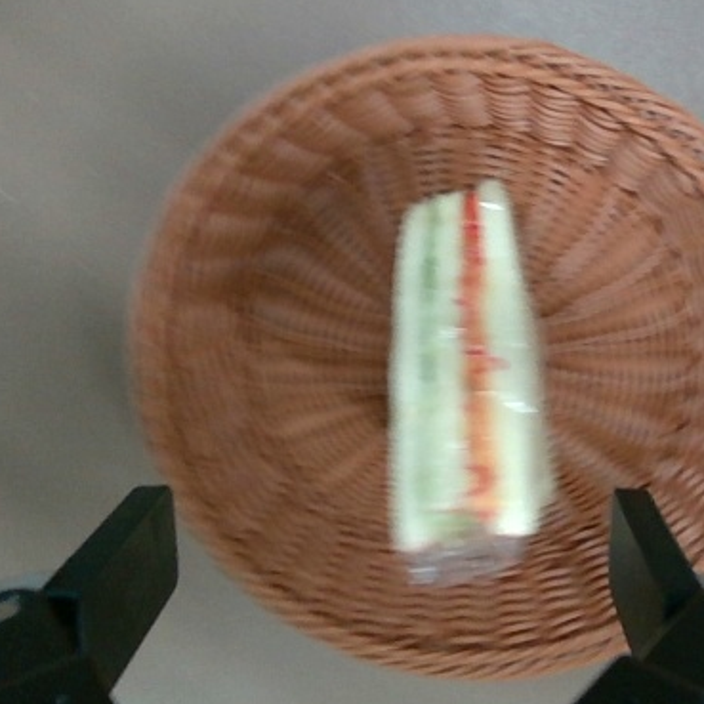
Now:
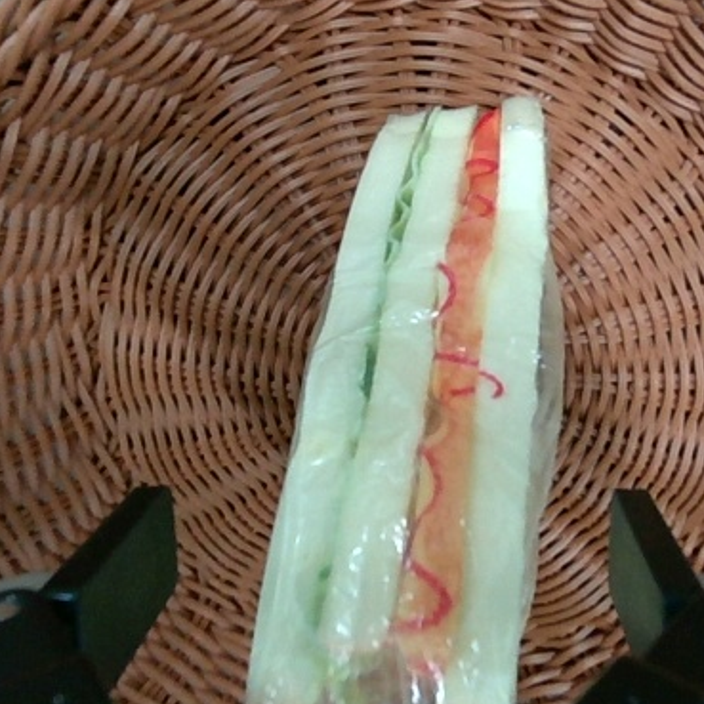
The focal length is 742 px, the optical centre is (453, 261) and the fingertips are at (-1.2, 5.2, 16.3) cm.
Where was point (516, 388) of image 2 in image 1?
[508, 364]
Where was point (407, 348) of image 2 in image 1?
[447, 352]
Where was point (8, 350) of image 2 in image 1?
[203, 396]
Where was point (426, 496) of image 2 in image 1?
[472, 429]
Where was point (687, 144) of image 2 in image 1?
[604, 180]
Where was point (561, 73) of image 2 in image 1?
[514, 153]
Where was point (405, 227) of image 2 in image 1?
[433, 280]
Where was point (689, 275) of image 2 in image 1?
[626, 264]
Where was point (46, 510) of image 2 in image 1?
[243, 493]
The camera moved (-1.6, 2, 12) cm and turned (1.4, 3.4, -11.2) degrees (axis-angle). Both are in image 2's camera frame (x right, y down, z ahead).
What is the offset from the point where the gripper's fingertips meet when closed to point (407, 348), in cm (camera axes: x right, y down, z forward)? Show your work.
Match in image 1: (447, 352)
Lens distortion: small
With the camera's turn undone = (447, 352) rotated by (-1.4, -3.4, 11.2) degrees = (384, 363)
Disparity in x = 384 − 407 = -23 px
Pixels from centre = 384 − 453 = -69 px
Depth = (focal length × move right − pixels from centre × move ahead) / disparity = (742 × (-1.6) − (-69) × 12) / (-23) = (-1187.2 − (-828)) / (-23) = -359.2 / (-23) = 15.6 cm
Right of the camera = (x − centre x) × depth / focal length = (407 − 453) × 15.6 / 742 = -1.0 cm
Down from the camera = (y − centre y) × depth / focal length = (348 − 261) × 15.6 / 742 = 1.8 cm
Offset = (right, down, depth) − fingertips = (-1.0, 1.8, 15.6) − (-1.2, 5.2, 16.3) = (0.2, -3.4, -0.7) cm
Between the fingers? no
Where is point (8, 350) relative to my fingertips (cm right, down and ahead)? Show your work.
Match in image 1: (203, 396)
Lens distortion: small
With the camera's turn undone = (203, 396) rotated by (-1.4, -3.4, 11.2) degrees = (128, 361)
Disparity in x = 128 − 8 = 120 px
Pixels from centre = 128 − 453 = -325 px
Depth = (focal length × move right − pixels from centre × move ahead) / disparity = (742 × (-1.6) − (-325) × 12) / 120 = (-1187.2 − (-3900)) / 120 = 2712.8 / 120 = 22.6 cm
Right of the camera = (x − centre x) × depth / focal length = (8 − 453) × 22.6 / 742 = -13.6 cm
Down from the camera = (y − centre y) × depth / focal length = (350 − 261) × 22.6 / 742 = 2.7 cm
Offset = (right, down, depth) − fingertips = (-13.6, 2.7, 22.6) − (-1.2, 5.2, 16.3) = (-12.4, -2.5, 6.3) cm
Between the fingers? no
